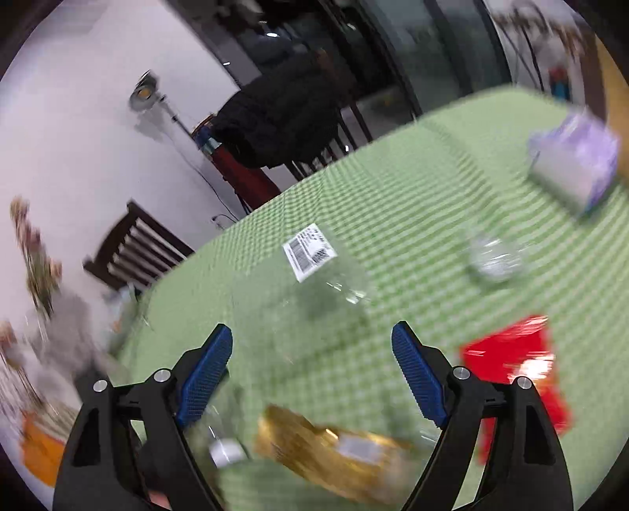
Is point (403, 339) in front of the gold wrapper at (334, 453), as seen from the camera? (Y/N) Answer: Y
Is point (365, 206) in front of point (334, 92), as seen from the camera? (Y/N) Answer: Y
Is point (345, 181) in front of point (448, 383), as seen from the camera? (Y/N) Answer: N
Is point (150, 127) in front of point (400, 113), as seen from the camera? (Y/N) Answer: Y
